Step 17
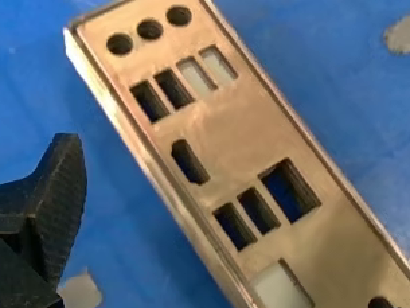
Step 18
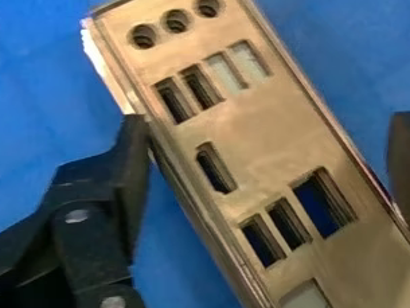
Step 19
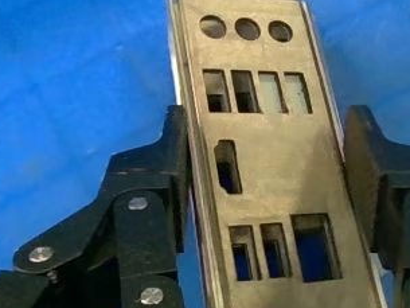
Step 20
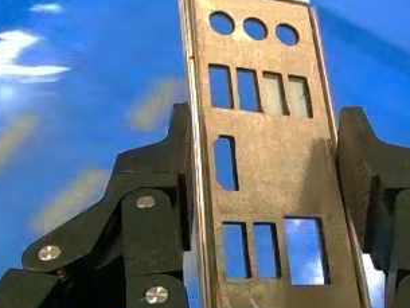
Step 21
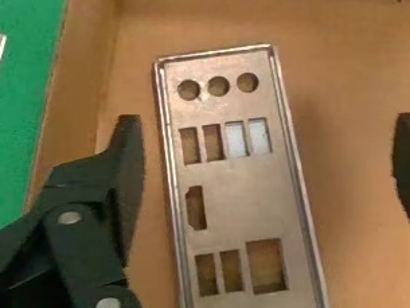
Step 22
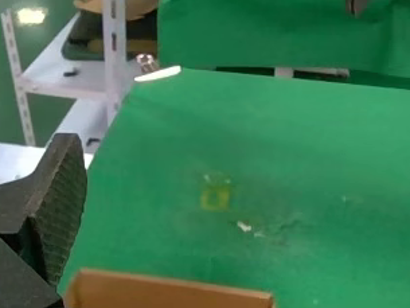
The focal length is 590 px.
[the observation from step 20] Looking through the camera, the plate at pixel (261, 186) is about 153 mm away.
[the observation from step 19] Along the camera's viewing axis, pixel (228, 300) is 138 mm out.
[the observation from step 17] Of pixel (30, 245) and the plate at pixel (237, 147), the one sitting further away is the plate at pixel (237, 147).
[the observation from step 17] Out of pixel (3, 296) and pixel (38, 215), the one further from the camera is pixel (38, 215).
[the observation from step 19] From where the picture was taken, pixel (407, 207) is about 115 mm away.
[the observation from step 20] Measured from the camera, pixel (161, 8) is 384 mm away.
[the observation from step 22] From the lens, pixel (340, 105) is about 842 mm away.
